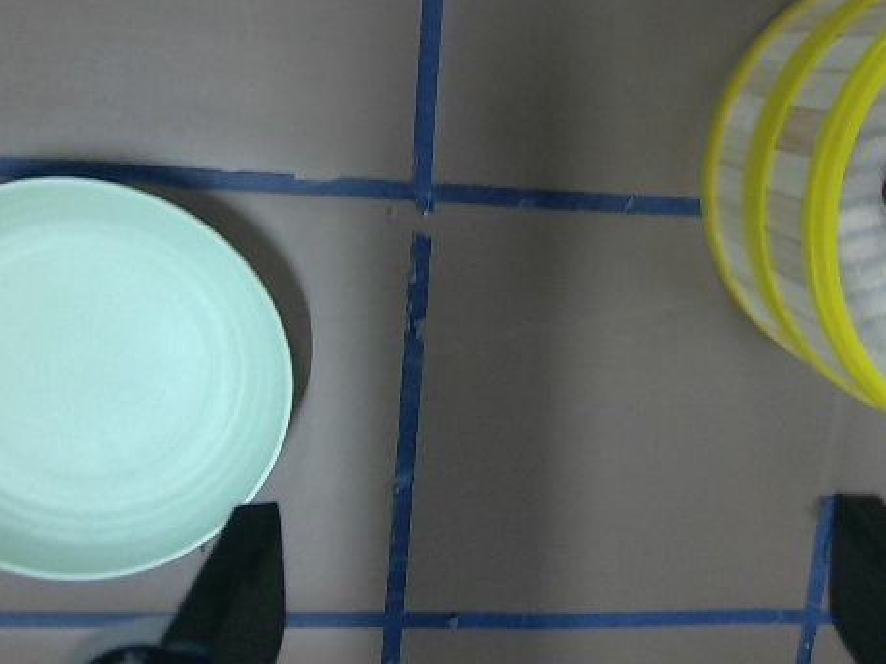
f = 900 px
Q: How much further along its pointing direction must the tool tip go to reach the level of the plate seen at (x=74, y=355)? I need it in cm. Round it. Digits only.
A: 27
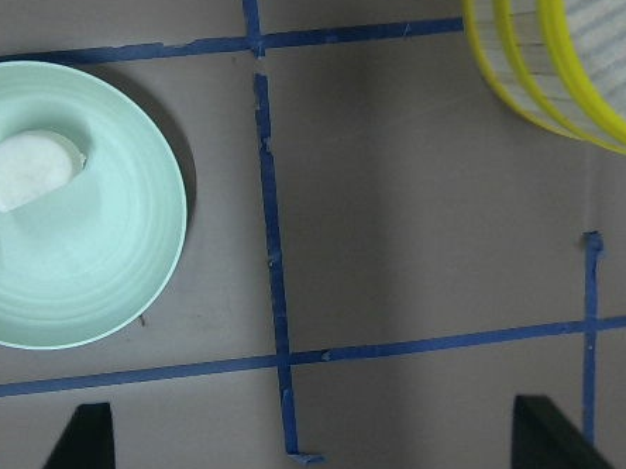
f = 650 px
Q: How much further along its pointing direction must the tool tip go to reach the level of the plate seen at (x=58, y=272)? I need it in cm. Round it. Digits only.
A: 31
